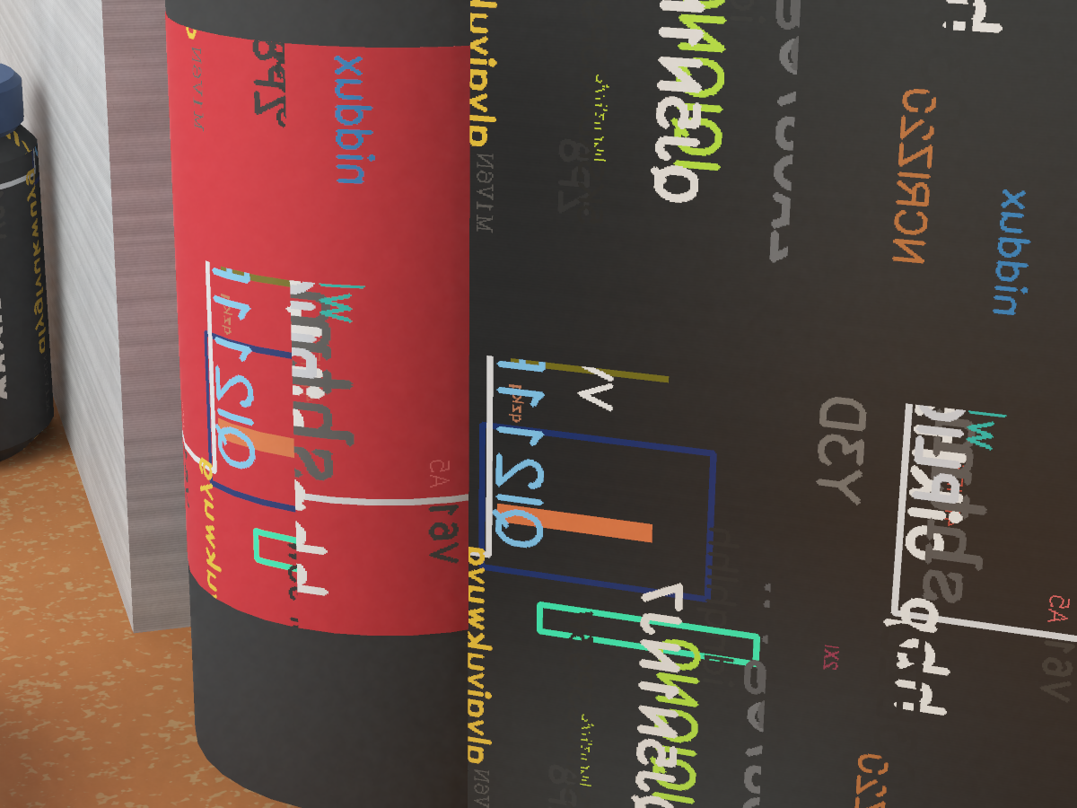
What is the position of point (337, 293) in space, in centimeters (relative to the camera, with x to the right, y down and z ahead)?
(-3.7, -2.1, 40.7)

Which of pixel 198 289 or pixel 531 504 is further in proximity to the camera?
pixel 198 289

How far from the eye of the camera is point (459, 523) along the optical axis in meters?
0.424

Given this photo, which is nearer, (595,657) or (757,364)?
(757,364)

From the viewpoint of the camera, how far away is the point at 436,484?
420 millimetres

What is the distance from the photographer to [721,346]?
0.936 feet

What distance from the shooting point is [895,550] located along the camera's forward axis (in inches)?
11.27

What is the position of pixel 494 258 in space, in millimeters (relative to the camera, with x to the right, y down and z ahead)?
(-6, -19, 292)

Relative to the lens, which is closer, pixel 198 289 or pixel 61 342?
pixel 198 289

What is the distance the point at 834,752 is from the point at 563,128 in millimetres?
92

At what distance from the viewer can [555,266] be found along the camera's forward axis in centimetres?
28.9

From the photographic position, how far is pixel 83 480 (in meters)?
0.615

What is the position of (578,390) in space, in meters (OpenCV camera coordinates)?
(0.005, -0.002, 0.294)

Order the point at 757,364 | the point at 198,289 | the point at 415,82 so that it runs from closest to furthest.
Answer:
1. the point at 757,364
2. the point at 415,82
3. the point at 198,289

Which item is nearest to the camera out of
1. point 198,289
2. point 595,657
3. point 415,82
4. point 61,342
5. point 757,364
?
point 757,364

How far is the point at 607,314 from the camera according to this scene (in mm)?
289

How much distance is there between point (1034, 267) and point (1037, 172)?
0.012m

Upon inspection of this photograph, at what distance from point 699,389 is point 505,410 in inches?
1.09

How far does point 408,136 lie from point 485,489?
11.3 centimetres

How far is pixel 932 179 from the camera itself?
27.0cm

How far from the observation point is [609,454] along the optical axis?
29.5cm

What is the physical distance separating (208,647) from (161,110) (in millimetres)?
121

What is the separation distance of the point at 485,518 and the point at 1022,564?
0.073 m
